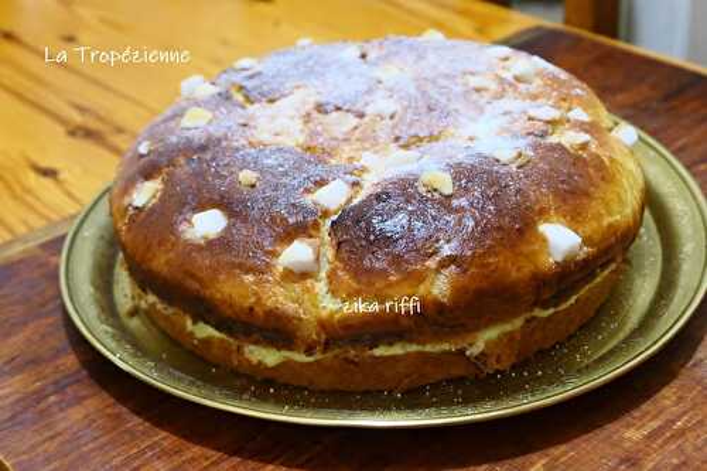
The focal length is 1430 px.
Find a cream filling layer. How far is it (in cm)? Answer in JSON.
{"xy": [392, 348], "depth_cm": 69.4}
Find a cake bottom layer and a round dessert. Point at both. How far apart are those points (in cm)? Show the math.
Cake bottom layer: at (389, 357), depth ≈ 69.5 cm
Round dessert: at (378, 212), depth ≈ 69.6 cm
Gap in the image plane ≈ 7.0 cm
Depth gap = 69.6 − 69.5 = 0.1 cm
Distance = √(gap in the image plane² + depth gap²) = √(7.0² + 0.1²) = 7.0 cm
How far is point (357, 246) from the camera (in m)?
0.69
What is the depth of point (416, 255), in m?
0.68
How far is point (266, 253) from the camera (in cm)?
69.6
